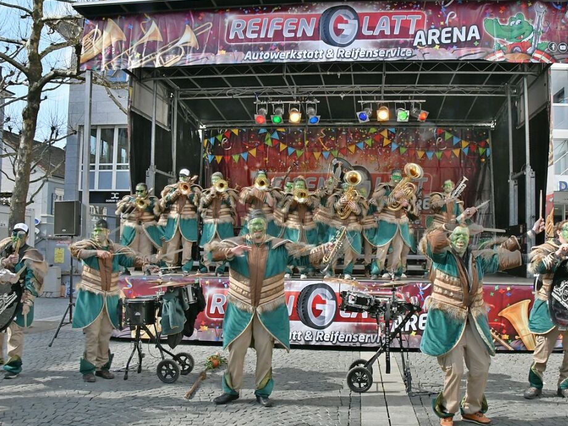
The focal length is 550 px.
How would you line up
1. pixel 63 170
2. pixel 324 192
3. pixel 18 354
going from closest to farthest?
pixel 18 354, pixel 324 192, pixel 63 170

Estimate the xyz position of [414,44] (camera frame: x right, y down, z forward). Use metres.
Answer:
(2.02, -2.60, 8.62)

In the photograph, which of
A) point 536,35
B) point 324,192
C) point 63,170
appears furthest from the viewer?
point 63,170

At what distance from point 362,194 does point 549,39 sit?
3.76 metres

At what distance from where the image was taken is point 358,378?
561 cm

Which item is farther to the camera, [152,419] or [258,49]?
[258,49]

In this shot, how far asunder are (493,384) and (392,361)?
4.65 ft

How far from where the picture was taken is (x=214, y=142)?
13.8m

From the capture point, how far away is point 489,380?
6270mm

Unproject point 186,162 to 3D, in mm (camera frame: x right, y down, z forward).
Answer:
(-2259, -1169, 12836)

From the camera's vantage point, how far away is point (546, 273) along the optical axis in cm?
571

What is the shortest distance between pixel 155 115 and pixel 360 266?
16.8 ft

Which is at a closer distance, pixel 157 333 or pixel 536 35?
pixel 157 333

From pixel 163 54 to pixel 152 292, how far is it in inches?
153

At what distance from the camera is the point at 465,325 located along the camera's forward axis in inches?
179

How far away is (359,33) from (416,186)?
281 centimetres

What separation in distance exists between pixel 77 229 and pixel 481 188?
29.2ft

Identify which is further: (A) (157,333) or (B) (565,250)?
(A) (157,333)

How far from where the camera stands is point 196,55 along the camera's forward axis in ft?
29.6

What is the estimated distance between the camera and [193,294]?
21.3ft

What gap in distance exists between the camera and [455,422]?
470cm

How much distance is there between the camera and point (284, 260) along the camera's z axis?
5352mm

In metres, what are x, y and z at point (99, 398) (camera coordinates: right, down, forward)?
(-1.80, 1.81, 5.36)
